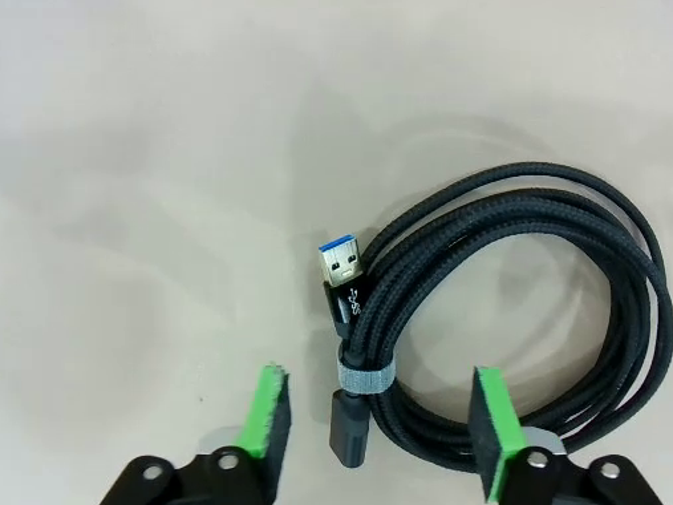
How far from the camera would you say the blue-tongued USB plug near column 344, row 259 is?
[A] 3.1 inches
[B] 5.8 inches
[B] 5.8 inches
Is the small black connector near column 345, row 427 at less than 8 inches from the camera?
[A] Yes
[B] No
[A] Yes
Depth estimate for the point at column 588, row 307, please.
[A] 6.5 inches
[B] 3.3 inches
[A] 6.5 inches
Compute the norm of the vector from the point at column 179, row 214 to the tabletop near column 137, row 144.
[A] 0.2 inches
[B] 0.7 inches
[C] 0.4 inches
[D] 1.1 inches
[D] 1.1 inches
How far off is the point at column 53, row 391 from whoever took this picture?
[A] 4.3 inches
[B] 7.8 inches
[B] 7.8 inches
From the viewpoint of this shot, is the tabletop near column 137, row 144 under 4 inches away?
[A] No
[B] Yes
[A] No
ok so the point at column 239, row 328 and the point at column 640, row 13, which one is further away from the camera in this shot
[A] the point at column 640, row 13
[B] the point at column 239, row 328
[B] the point at column 239, row 328
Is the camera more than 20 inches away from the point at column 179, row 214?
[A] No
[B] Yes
[A] No
